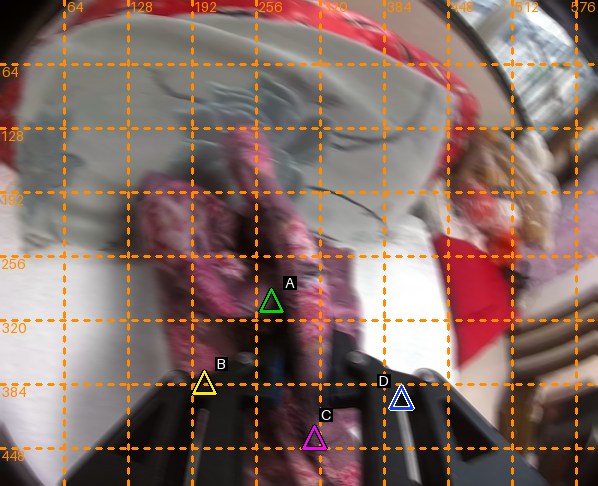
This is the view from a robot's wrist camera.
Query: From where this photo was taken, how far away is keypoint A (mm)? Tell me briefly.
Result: Approximately 104 millimeters.
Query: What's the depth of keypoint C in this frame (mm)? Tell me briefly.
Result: Around 68 millimeters.
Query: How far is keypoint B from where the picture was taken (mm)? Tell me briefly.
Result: 66 millimeters, roughly.
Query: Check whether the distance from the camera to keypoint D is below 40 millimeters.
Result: no
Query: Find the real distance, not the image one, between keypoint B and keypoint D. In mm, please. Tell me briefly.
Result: About 68 millimeters, straight-line.
